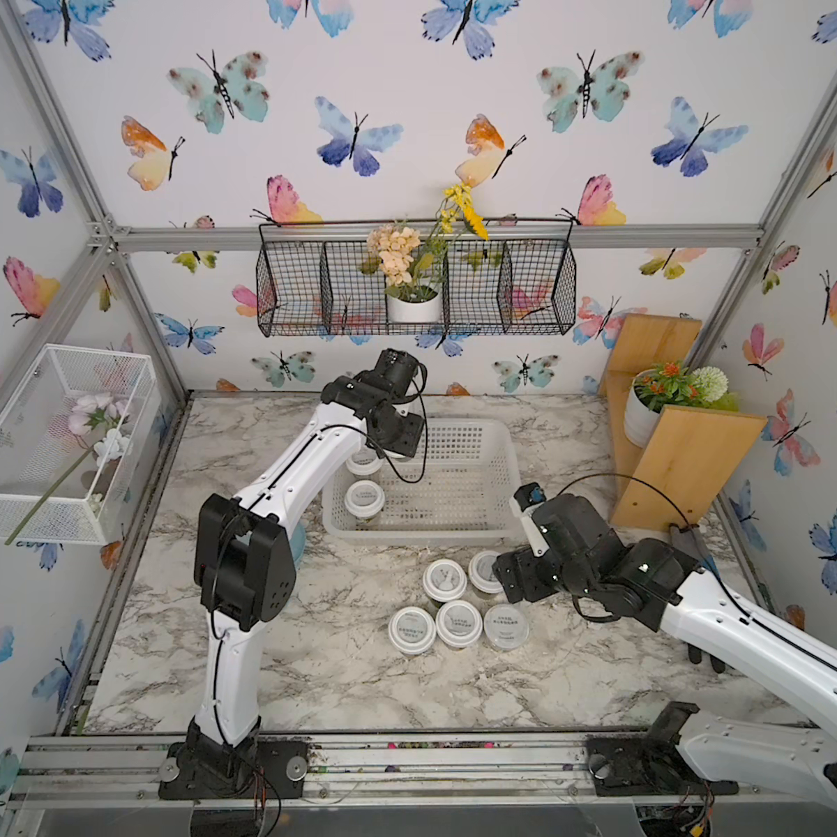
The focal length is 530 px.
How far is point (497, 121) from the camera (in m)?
0.84
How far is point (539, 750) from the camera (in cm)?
77.6
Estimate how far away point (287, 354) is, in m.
1.20
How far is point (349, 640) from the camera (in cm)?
87.7
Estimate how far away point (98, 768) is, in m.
0.77
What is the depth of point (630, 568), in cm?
54.4
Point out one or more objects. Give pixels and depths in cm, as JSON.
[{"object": "yogurt cup", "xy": [443, 579], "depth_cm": 87.1}, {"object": "aluminium base rail", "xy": [404, 771], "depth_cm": 76.3}, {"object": "white wire mesh box", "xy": [73, 444], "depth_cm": 75.0}, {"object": "pink artificial flower stem", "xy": [98, 423], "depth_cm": 76.6}, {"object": "yogurt cup without cap", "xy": [506, 626], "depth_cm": 83.8}, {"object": "white pot green plant", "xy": [651, 389], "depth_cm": 94.3}]
